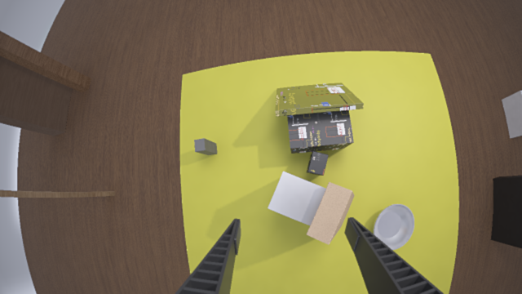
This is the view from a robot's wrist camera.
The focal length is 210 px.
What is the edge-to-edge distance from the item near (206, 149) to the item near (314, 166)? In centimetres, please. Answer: 21 cm
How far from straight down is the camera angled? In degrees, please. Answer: 13°
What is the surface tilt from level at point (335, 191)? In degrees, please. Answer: 18°
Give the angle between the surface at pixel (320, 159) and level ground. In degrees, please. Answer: 0°
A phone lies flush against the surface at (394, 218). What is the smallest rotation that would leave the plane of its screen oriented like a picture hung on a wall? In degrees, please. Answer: 90°
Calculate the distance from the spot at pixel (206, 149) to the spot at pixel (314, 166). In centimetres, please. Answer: 22 cm
